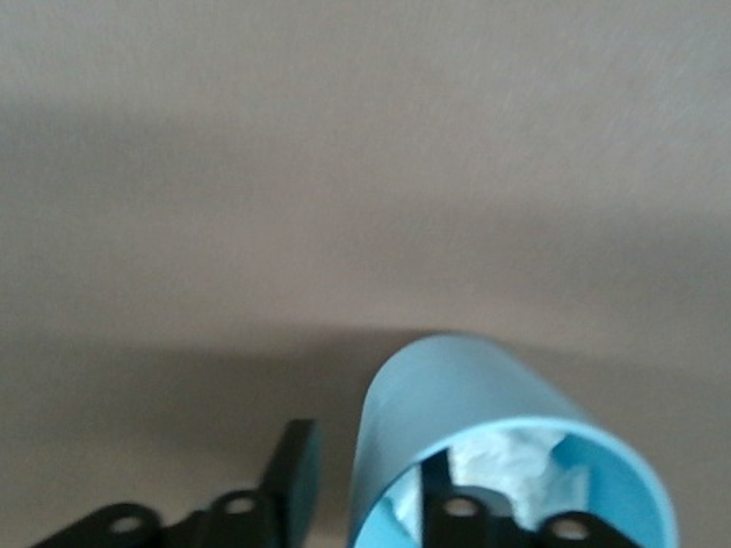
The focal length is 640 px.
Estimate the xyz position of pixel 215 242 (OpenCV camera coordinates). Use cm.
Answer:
(-4.6, -1.0, 19.9)

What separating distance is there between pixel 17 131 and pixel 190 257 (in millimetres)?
61

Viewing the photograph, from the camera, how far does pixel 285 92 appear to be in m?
0.189

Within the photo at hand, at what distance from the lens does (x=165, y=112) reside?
7.43 inches

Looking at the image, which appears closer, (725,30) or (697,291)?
(725,30)

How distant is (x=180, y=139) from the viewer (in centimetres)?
19.1

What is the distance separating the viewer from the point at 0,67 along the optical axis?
7.23 inches

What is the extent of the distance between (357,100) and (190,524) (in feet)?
0.404

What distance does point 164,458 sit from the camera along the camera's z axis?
217 mm

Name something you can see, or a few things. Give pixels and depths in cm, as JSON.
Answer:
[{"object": "cup", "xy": [440, 409], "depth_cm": 15.2}]

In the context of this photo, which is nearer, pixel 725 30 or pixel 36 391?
pixel 725 30

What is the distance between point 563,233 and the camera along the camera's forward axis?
0.665 ft

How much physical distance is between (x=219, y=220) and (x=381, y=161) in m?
0.053

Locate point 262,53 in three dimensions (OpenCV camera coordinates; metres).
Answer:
(-0.030, -0.065, 0.185)

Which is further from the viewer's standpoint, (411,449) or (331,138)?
(331,138)

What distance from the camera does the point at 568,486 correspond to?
18.3 cm

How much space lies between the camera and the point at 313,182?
196 millimetres
